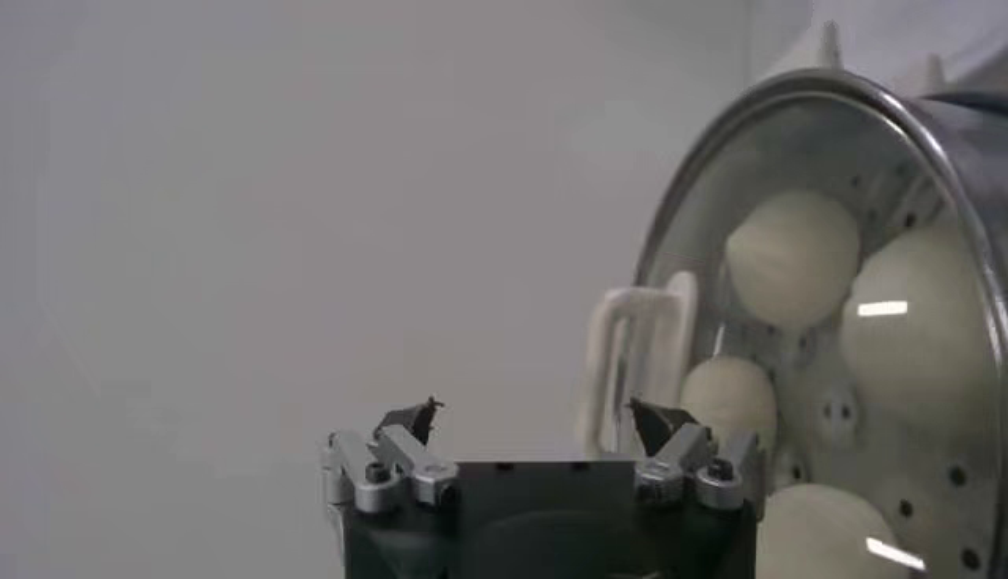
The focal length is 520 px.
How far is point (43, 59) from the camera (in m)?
0.56
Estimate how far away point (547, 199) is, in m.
0.63
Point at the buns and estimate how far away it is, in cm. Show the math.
Pixel: (791, 257)
Edge pixels: (748, 309), (843, 206)
Size in the image = sqrt((843 - 748)^2 + (309 - 206)^2) = 140 px
True size ≈ 6.9 cm
Depth = focal length * true size / size in the image = 520 * 6.9 / 140 = 25.6 cm
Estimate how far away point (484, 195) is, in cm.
61.9
